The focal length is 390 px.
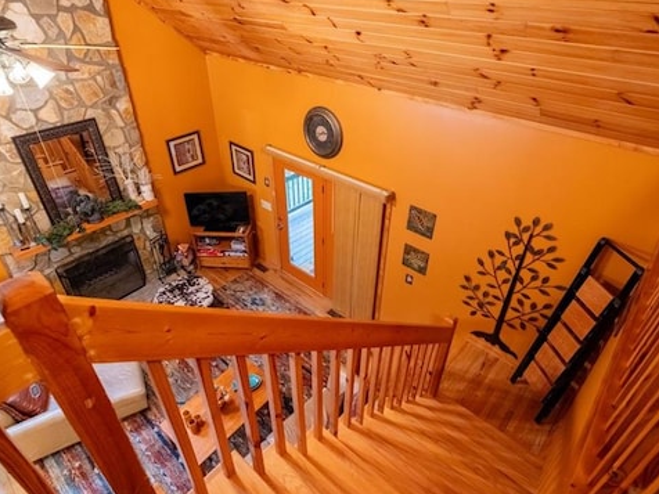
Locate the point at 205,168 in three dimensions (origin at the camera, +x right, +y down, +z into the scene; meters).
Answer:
(-1.72, -1.10, 5.40)

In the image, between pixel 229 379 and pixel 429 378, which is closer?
pixel 429 378

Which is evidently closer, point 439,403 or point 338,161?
point 439,403

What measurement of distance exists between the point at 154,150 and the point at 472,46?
4006 mm

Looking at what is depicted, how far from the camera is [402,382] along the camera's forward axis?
2.78 m

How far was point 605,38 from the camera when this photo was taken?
5.34 ft

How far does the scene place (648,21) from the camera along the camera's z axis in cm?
144

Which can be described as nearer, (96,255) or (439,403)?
(439,403)

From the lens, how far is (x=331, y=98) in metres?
3.76

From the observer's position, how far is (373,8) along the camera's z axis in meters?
2.12

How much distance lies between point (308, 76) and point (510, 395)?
138 inches

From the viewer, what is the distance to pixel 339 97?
12.1 ft

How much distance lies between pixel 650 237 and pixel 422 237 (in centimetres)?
169

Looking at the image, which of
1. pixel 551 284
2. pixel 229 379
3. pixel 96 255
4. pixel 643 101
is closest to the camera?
pixel 643 101

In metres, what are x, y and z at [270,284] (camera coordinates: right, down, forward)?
(-0.83, 0.53, 5.55)

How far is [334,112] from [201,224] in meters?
2.67

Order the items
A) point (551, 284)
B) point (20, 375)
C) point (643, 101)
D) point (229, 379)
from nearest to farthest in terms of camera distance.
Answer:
point (20, 375) → point (643, 101) → point (551, 284) → point (229, 379)

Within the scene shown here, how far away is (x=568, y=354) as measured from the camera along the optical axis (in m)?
2.93

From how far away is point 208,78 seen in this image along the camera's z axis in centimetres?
492

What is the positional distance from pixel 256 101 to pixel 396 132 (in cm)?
192

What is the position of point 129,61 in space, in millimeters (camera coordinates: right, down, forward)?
(-2194, -2037, 4234)

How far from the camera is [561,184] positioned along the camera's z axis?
2.74m
